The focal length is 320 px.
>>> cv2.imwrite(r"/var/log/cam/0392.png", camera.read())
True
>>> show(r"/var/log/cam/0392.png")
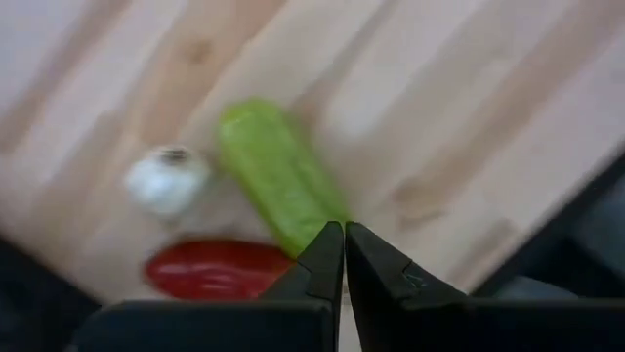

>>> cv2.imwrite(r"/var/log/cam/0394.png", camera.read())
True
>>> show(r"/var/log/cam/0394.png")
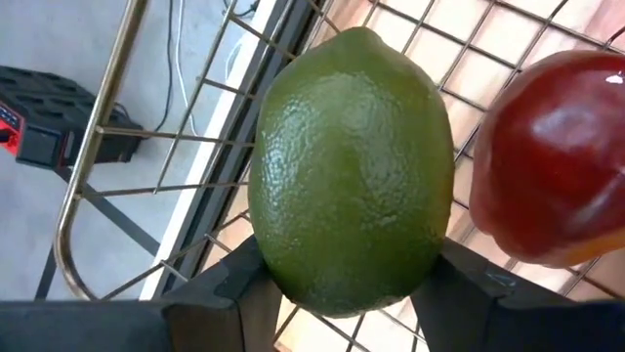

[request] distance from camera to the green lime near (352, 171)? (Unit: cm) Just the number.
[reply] 6.5
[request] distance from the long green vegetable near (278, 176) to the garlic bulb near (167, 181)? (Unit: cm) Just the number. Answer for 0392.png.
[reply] 6.0
